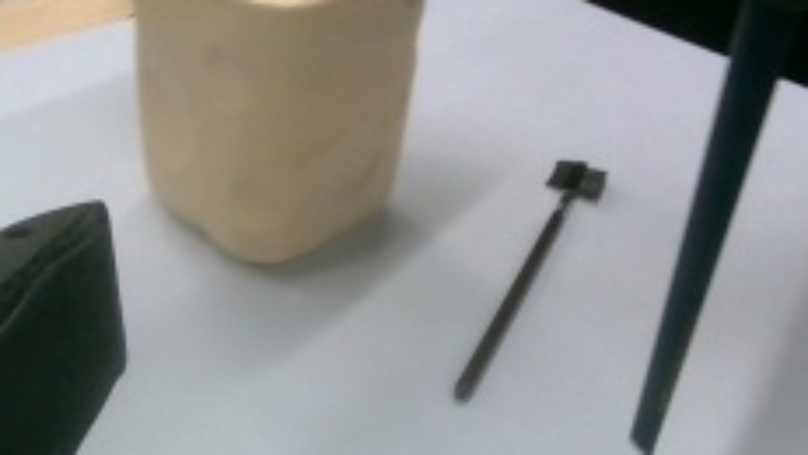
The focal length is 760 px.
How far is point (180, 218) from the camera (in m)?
0.304
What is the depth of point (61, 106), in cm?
35.6
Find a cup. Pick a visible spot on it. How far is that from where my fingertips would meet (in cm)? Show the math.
Where the fingertips would meet: pixel (468, 229), depth ≈ 11.4 cm
Cup: pixel (313, 155), depth ≈ 26.1 cm
Ahead = object depth - fingertip depth = 26.1 - 11.4 = 14.7 cm
Right of the fingertips ≈ -4.1 cm
Down from the fingertips ≈ -1.5 cm
Total distance = sqrt(ahead^2 + right^2 + down^2) = sqrt(14.7^2 + (-4.1)^2 + (-1.5)^2) = 15.3 cm
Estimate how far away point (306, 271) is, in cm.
29.0
